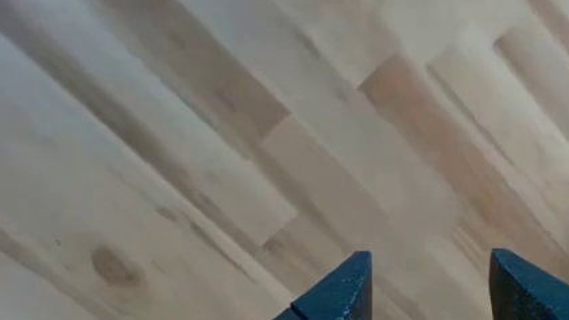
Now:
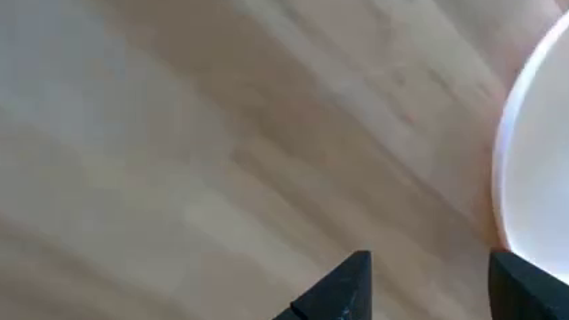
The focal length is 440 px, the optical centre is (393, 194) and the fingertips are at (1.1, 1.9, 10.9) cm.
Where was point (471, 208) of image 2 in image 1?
out of view
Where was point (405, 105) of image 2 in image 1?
[552, 201]
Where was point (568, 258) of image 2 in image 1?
out of view
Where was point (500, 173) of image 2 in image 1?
out of view
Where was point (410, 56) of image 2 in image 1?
[555, 173]
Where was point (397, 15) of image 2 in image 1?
[549, 150]
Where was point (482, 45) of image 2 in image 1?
out of view
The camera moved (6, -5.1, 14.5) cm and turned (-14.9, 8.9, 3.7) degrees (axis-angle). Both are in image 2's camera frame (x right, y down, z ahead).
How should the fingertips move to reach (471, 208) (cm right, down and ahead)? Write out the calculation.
Same point in image 1: out of view, so can't triangulate
Depth by eye ≈ 22.7 cm
Right of the camera = (x − centre x) × depth / focal length = (471 − 393) × 22.7 / 440 = 4.0 cm
Down from the camera = (y − centre y) × depth / focal length = (208 − 194) × 22.7 / 440 = 0.7 cm
Offset = (right, down, depth) − fingertips = (4.0, 0.7, 22.7) − (1.1, 1.9, 10.9) = (2.9, -1.2, 11.8) cm
Between the fingers? no
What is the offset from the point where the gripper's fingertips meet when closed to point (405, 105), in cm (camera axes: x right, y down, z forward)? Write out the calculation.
Same point in image 1: (552, 201)
Lens distortion: small
With the camera's turn undone = (552, 201) rotated by (14.9, -8.9, -3.7) degrees = (478, 78)
Shift in x = 478 − 405 = 73 px
Pixels from centre = 478 − 393 = 85 px
Depth = (focal length × move right − pixels from centre × move ahead) / shift = (440 × 6 − 85 × 14.5) / 73 = (2640 − 1232.5) / 73 = 1407.5 / 73 = 19.3 cm
Right of the camera = (x − centre x) × depth / focal length = (405 − 393) × 19.3 / 440 = 0.5 cm
Down from the camera = (y − centre y) × depth / focal length = (105 − 194) × 19.3 / 440 = -3.9 cm
Offset = (right, down, depth) − fingertips = (0.5, -3.9, 19.3) − (1.1, 1.9, 10.9) = (-0.6, -5.8, 8.4) cm
Between the fingers? no
